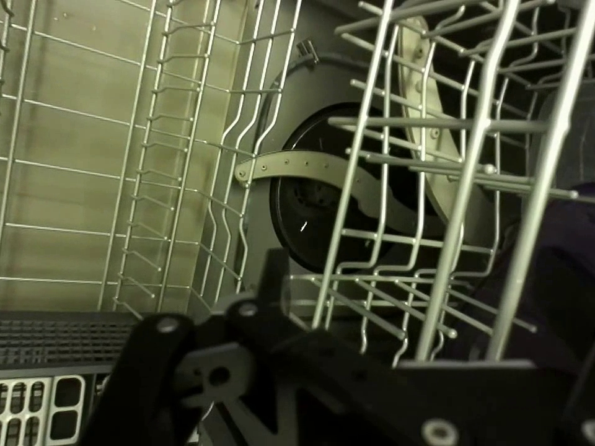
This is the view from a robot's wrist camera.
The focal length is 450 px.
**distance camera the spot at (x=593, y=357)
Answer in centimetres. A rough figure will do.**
9 cm

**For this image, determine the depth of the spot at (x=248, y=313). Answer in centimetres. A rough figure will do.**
11 cm

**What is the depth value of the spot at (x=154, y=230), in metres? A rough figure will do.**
0.60 m

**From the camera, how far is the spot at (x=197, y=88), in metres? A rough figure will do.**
0.59 m

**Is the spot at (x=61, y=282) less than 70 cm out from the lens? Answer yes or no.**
Yes

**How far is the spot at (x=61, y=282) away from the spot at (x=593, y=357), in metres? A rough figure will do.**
0.60 m

